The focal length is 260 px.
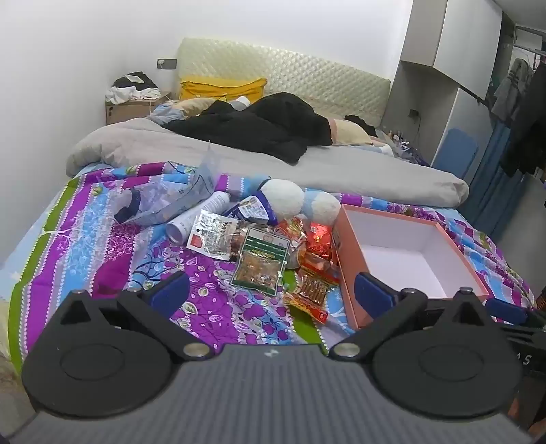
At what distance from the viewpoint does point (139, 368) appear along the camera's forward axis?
0.048 m

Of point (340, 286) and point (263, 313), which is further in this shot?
point (340, 286)

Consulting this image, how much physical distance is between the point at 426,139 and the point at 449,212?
1307mm

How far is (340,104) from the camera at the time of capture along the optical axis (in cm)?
200.8

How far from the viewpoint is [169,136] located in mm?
851

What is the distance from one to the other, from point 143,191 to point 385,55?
2.309 m

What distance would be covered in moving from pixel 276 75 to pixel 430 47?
1.303m

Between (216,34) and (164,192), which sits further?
(216,34)

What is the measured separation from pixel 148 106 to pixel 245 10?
1107 millimetres

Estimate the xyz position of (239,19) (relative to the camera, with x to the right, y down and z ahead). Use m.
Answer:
(-0.271, -1.574, 1.622)

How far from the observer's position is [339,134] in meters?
1.383

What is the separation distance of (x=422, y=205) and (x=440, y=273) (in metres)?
0.485

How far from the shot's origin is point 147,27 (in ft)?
5.021

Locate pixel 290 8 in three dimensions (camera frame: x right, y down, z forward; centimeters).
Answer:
(14.9, -169.7, 159.5)

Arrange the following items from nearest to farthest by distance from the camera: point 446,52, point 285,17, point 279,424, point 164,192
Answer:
point 279,424
point 164,192
point 446,52
point 285,17

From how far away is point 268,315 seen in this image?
430mm

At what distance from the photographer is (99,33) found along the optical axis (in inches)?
41.10

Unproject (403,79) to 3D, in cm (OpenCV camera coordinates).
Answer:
(121.7, -125.2, 191.4)

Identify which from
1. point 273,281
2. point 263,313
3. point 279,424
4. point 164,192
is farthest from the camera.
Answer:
point 164,192

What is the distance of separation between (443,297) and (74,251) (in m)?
0.931

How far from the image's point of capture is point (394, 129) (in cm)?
219.9

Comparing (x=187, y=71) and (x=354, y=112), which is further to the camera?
(x=354, y=112)

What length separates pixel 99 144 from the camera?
0.743 metres
